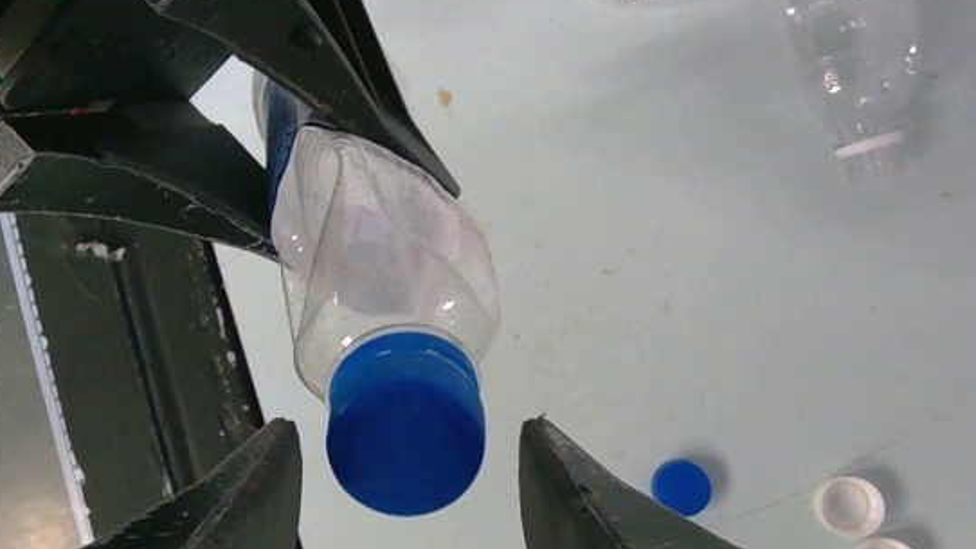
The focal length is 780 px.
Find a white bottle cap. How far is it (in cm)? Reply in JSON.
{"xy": [847, 497], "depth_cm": 40.3}
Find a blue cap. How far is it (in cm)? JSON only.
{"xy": [407, 411], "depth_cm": 14.0}
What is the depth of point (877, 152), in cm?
39.5
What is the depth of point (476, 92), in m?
0.462
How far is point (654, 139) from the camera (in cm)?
44.1
